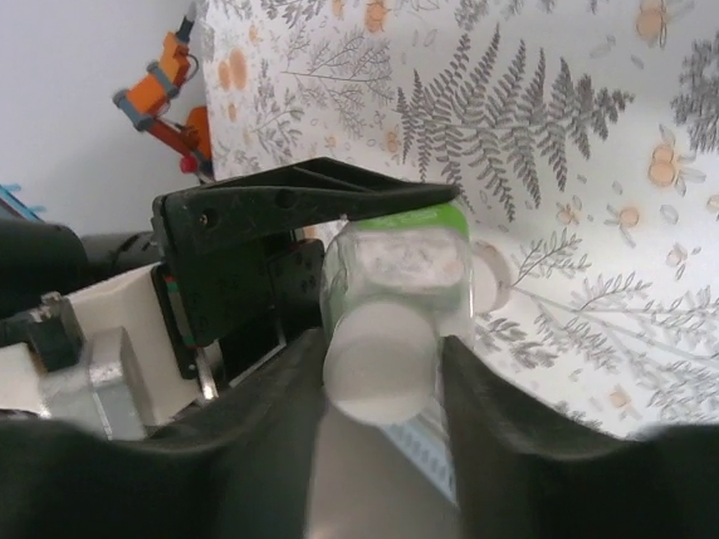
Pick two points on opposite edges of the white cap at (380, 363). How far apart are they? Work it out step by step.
Actual size: about 3.6 cm
Edge pixels: (372, 424), (389, 301)
Size in pixels = sqrt((389 - 372)^2 + (424 - 301)^2) = 124 px
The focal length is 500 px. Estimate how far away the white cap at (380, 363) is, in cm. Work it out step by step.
Distance = focal length * actual size / size in pixels = 500 * 3.6 / 124 = 14.5 cm
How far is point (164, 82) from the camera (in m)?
0.620
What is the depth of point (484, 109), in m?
0.274
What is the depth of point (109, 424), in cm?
14.6
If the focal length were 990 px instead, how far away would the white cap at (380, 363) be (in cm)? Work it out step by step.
Distance = focal length * actual size / size in pixels = 990 * 3.6 / 124 = 28.7 cm
